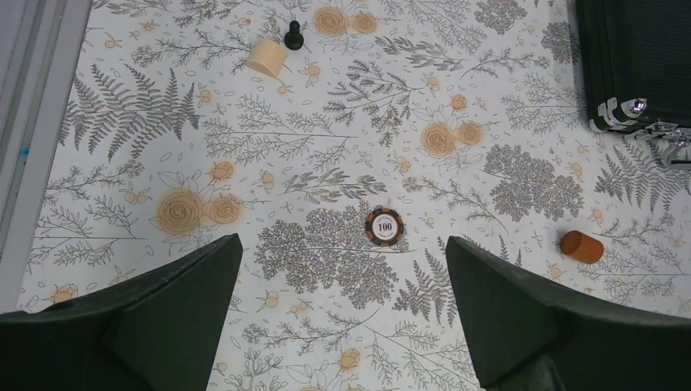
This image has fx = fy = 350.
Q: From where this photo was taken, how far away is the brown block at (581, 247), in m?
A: 0.37 m
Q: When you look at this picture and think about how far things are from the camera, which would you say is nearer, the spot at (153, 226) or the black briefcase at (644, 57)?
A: The spot at (153, 226)
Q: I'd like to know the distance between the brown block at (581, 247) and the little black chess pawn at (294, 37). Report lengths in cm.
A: 38 cm
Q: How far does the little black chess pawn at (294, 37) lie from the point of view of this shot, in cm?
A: 37 cm
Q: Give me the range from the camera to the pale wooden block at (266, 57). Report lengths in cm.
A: 36 cm
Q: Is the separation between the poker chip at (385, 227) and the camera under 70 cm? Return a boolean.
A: True
